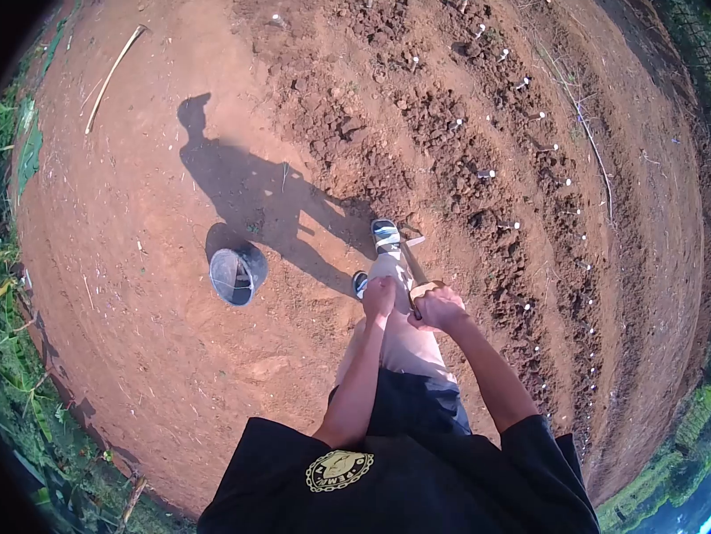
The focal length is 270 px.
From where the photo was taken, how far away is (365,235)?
1.298 m

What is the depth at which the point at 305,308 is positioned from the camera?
1.473 metres

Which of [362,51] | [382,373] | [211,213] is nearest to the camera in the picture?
[382,373]

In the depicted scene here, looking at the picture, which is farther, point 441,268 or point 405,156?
point 441,268

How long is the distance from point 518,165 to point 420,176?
0.529 m

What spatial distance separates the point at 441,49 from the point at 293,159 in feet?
3.079

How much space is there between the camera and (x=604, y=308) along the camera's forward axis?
1.341 m

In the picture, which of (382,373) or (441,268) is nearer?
(382,373)

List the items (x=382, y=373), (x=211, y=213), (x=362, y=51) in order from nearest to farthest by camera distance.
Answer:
(x=382, y=373) < (x=362, y=51) < (x=211, y=213)

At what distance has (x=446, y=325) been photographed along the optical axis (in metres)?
0.508

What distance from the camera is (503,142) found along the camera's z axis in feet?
3.614

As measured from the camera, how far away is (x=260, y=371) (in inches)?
66.76

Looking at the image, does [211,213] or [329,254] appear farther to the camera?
[211,213]

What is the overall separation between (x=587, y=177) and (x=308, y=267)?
1.775m

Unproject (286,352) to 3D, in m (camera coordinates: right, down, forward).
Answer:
(-0.467, 0.565, 1.720)

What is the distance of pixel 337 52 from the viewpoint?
1.035 m

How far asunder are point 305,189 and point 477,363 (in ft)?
3.571

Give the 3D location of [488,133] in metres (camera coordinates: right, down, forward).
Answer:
(0.628, -0.652, 1.086)

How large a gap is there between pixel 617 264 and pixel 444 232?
1472 millimetres

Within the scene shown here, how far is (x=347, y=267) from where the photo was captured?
1342mm

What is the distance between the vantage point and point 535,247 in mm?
1220

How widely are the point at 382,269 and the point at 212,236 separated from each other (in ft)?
4.219

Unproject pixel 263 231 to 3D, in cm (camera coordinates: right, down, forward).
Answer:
(-47.6, -18.0, 134.1)
